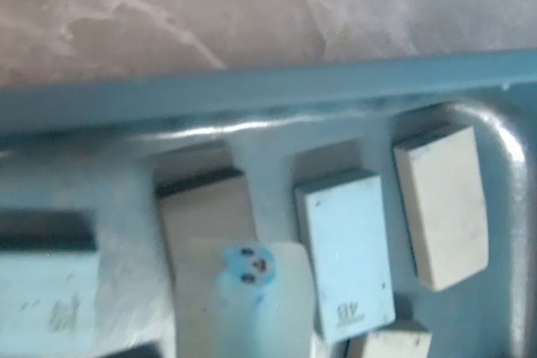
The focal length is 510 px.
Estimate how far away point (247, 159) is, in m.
0.144
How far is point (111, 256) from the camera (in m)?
0.136
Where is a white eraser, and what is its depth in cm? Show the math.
Location: (437, 164)
Edge pixels: (432, 136), (459, 282)
Apparent size = sqrt((459 - 432)^2 + (282 - 136)^2) = 148 px
Actual size: about 4.7 cm
Depth = focal length * actual size / apparent size = 510 * 4.7 / 148 = 16.2 cm
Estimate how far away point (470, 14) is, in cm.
16.7
